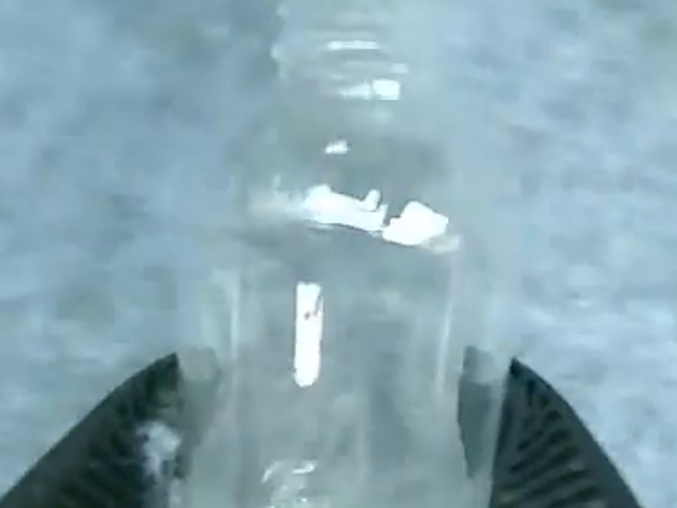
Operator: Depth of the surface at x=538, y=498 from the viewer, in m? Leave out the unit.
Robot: 0.094
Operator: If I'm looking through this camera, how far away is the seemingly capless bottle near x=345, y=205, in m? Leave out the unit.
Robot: 0.112
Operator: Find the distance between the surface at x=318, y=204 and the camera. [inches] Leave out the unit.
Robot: 4.4
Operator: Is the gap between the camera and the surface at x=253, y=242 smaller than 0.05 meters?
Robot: nope
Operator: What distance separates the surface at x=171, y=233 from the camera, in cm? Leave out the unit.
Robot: 11.9
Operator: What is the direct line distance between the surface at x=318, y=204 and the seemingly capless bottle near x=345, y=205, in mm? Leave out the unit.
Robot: 4
